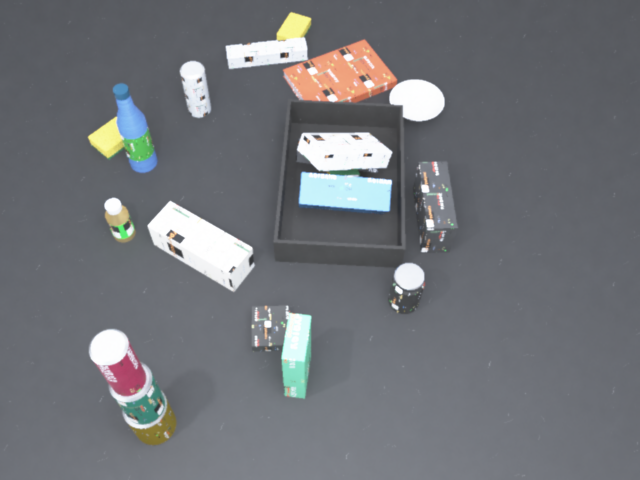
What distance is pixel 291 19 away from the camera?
5.862ft

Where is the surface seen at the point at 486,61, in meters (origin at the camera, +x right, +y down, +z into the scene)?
(0.417, -0.448, 1.758)

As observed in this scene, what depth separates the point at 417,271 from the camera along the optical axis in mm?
1315

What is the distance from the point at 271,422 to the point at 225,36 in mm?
1009

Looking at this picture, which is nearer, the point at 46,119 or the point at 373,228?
the point at 373,228

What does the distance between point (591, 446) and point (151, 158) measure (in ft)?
3.465

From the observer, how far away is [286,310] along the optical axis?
4.454 ft

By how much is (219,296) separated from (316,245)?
0.220 m

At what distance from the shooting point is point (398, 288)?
1.315 m

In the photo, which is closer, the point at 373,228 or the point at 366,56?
the point at 373,228

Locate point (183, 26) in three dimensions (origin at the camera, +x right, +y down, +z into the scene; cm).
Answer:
(-35.2, -55.1, 180.8)

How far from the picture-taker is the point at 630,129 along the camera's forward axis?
1.647 meters

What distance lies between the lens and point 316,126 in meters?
1.634

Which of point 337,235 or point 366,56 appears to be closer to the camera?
point 337,235

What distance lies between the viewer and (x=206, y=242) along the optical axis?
1381 mm

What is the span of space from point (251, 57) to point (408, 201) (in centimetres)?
54.2

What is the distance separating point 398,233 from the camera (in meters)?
1.462
